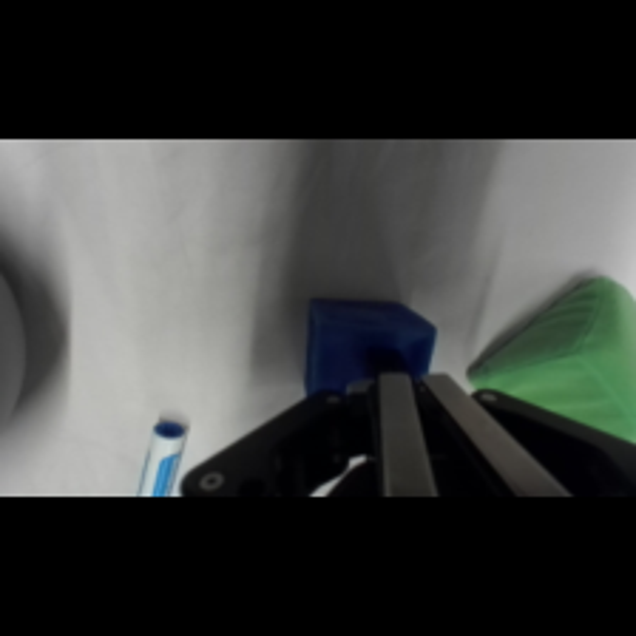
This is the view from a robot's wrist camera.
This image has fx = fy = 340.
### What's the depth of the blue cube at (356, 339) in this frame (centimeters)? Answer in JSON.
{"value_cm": 15}

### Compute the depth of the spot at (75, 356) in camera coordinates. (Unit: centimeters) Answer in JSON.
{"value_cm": 20}

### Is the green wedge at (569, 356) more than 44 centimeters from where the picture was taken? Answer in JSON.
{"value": false}

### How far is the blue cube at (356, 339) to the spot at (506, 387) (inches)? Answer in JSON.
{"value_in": 4}

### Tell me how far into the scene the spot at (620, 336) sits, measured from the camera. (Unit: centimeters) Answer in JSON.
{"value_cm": 18}

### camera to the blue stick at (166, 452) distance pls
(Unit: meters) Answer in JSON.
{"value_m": 0.20}

